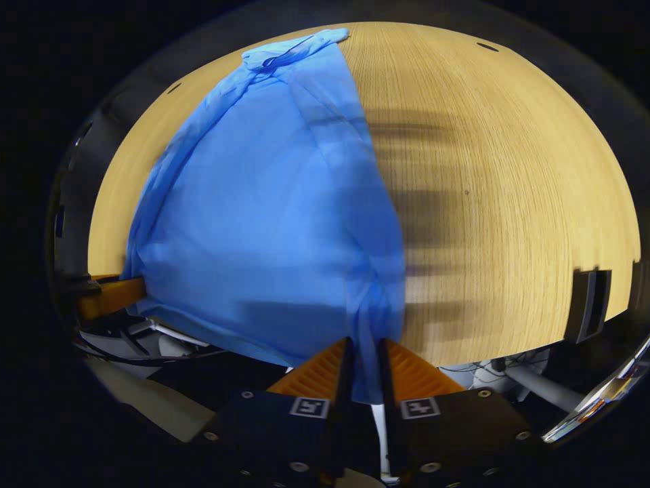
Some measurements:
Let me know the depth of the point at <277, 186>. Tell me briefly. It's roughly 0.151 metres from the lens.
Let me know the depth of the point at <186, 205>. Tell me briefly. It's roughly 0.168 metres from the lens.
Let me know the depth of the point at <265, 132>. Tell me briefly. It's roughly 0.161 metres from the lens.
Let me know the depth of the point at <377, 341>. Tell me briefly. It's roughly 0.123 metres from the lens.
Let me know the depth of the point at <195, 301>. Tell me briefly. It's roughly 0.156 metres from the lens.
